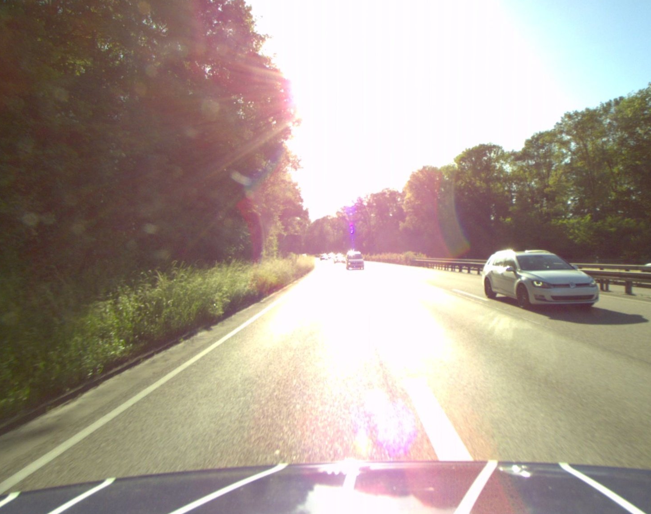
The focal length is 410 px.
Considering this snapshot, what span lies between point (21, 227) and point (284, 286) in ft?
43.7

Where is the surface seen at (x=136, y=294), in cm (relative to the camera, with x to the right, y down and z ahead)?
(-400, 80, 905)

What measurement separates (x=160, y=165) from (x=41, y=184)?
19.5 feet

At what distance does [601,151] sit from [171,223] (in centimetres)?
8280

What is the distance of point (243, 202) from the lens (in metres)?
24.4

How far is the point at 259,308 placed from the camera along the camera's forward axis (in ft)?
44.2

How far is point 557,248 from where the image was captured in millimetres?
59685

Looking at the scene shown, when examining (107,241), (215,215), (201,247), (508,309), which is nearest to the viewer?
(508,309)

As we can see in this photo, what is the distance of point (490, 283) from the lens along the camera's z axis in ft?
40.5

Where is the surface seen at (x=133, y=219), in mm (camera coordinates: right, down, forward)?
(-6091, -1190, 13615)

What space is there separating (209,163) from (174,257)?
467cm

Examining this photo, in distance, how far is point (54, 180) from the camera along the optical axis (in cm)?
1045

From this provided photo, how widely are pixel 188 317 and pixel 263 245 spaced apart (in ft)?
78.3

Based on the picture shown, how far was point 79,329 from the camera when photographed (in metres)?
5.90

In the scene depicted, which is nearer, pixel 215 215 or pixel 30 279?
pixel 30 279

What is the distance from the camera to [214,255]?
20.3 m

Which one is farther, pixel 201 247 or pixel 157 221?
pixel 201 247

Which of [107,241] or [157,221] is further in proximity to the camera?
[157,221]

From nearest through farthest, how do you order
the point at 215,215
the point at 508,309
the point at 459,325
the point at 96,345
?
the point at 96,345 → the point at 459,325 → the point at 508,309 → the point at 215,215

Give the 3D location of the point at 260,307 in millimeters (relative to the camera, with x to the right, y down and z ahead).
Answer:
(-2099, 1672, 13718)

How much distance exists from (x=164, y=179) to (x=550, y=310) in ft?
45.3

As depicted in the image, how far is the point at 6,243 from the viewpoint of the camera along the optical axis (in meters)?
8.08

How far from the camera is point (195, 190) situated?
64.7 ft
